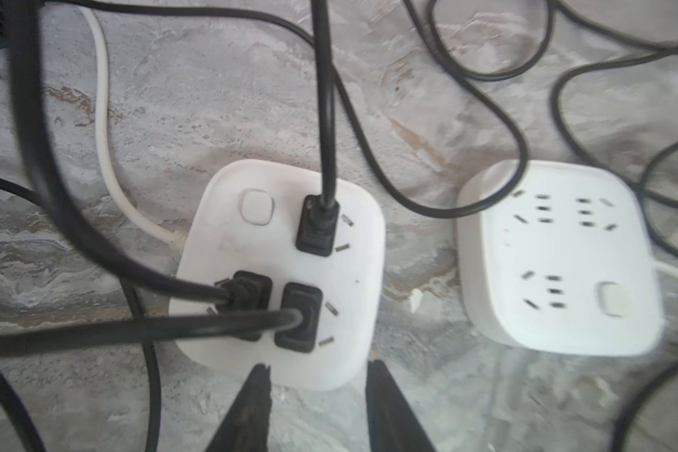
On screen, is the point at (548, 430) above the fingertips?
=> No
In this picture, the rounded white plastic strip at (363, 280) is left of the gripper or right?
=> Right
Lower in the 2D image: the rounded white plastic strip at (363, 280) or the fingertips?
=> The fingertips
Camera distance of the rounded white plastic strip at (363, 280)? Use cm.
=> 15.4 cm
